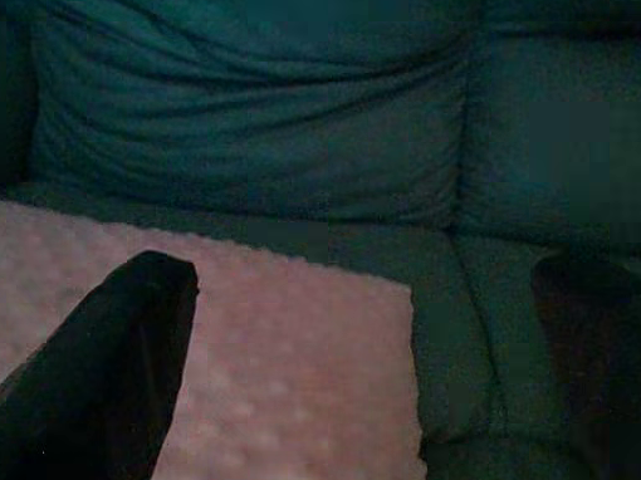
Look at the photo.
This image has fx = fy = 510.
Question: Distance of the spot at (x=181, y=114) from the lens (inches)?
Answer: I'd say 20 in.

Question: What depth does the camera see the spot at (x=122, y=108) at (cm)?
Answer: Close to 51 cm.

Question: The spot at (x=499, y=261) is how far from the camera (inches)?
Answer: Depth: 20 in.

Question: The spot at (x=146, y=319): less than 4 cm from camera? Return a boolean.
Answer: false

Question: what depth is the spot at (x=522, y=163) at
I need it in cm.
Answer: About 54 cm from the camera.

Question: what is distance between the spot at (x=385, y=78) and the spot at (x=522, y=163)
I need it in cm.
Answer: About 17 cm, straight-line.

